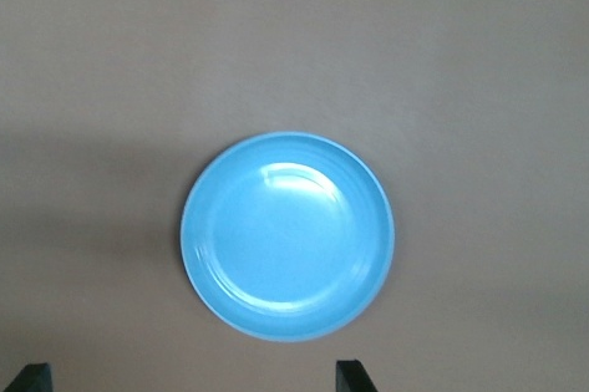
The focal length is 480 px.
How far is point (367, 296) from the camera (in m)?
0.454
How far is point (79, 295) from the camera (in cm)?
47.8
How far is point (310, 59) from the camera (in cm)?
45.2
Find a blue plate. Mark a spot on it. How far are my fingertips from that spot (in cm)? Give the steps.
Where the fingertips would meet: pixel (195, 367), depth ≈ 16.4 cm
Blue plate: pixel (287, 228), depth ≈ 46.5 cm
Forward = object depth - fingertip depth = 46.5 - 16.4 = 30.1 cm
Right of the fingertips ≈ 6.9 cm
Down from the fingertips ≈ -2.5 cm
Straight-line distance = √(forward² + right² + down²) = √(30.1² + 6.9² + (-2.5)²) = 31.0 cm
